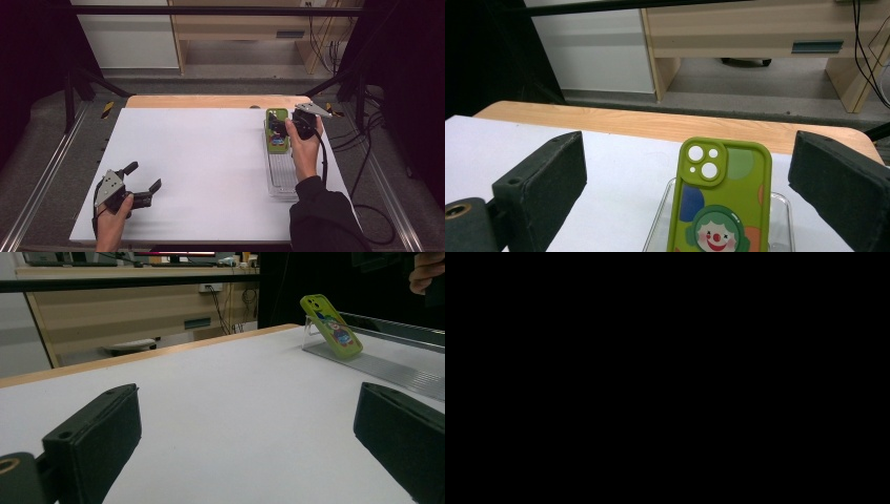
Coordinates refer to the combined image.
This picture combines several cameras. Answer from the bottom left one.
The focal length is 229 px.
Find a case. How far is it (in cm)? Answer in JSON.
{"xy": [329, 326], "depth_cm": 44.9}
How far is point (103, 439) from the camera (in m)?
0.067
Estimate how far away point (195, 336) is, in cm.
220.2
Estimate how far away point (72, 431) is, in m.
0.059
